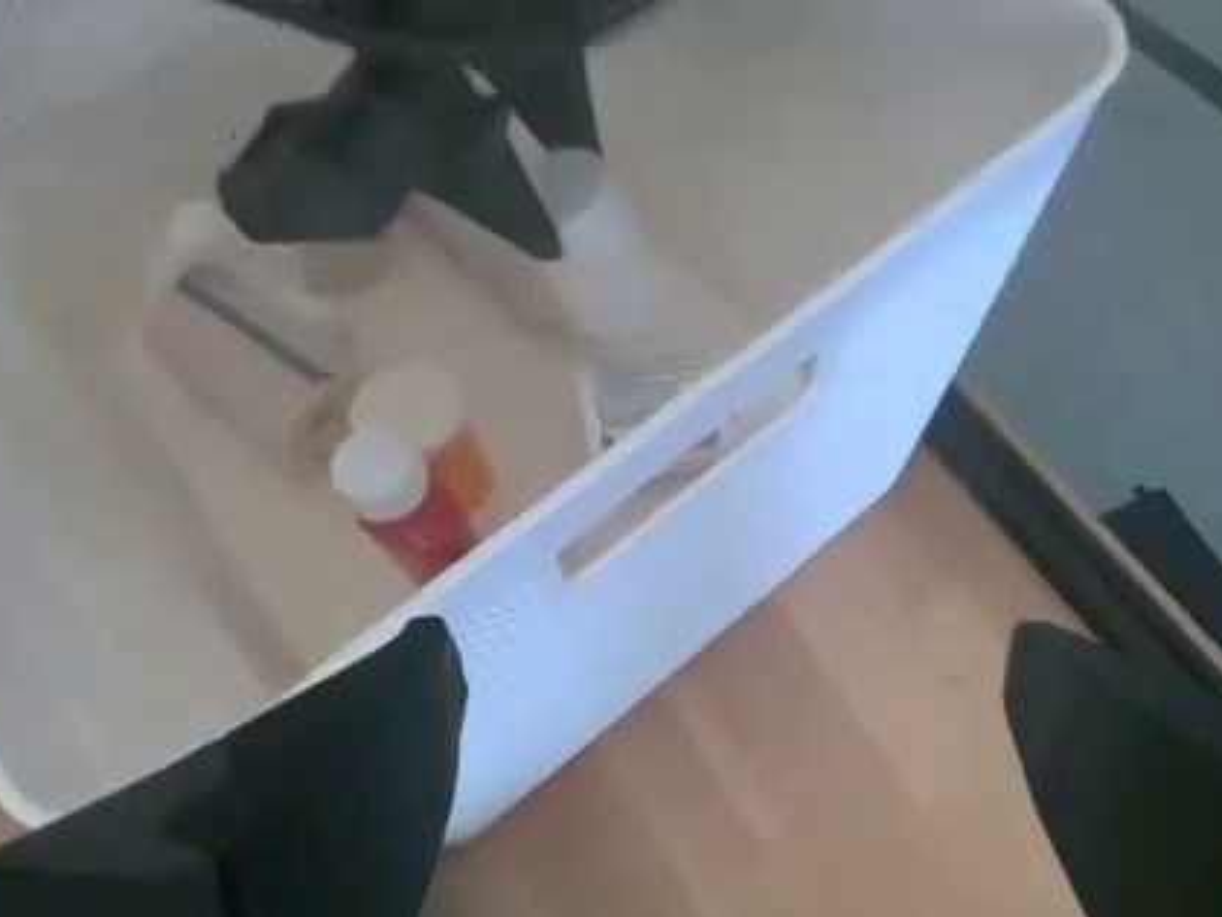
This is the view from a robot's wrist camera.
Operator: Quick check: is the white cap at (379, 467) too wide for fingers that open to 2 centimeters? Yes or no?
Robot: Yes
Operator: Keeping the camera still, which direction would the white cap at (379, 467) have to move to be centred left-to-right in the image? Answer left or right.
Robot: right
